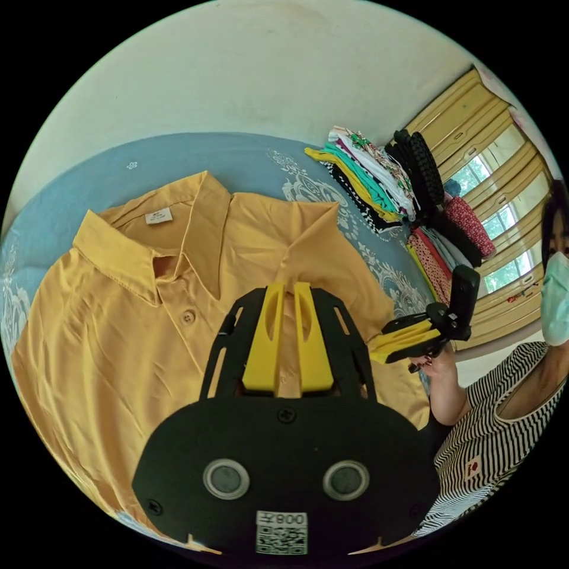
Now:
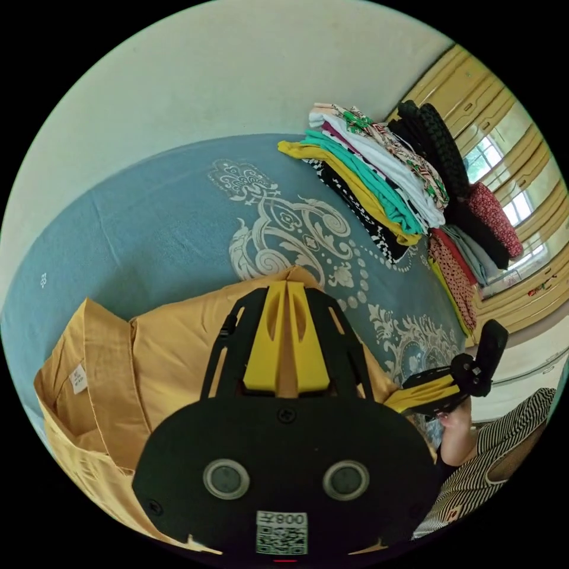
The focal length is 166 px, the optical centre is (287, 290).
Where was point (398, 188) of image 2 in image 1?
[380, 182]
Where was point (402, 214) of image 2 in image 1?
[382, 198]
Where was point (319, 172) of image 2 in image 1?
[330, 171]
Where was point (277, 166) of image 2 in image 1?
[304, 161]
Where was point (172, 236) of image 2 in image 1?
[250, 173]
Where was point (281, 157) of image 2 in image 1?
[306, 157]
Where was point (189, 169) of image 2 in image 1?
[253, 146]
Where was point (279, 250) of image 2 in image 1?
[307, 198]
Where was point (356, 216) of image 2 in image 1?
[352, 200]
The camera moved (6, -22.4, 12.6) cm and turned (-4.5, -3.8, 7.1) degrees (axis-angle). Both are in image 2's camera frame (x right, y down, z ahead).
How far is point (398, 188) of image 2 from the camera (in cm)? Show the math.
Same point in image 1: (380, 182)
Lens distortion: too large to triangulate
Depth ≈ 27.4 cm
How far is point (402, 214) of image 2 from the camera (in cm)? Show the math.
Same point in image 1: (382, 198)
Lens distortion: too large to triangulate
Depth ≈ 29.1 cm
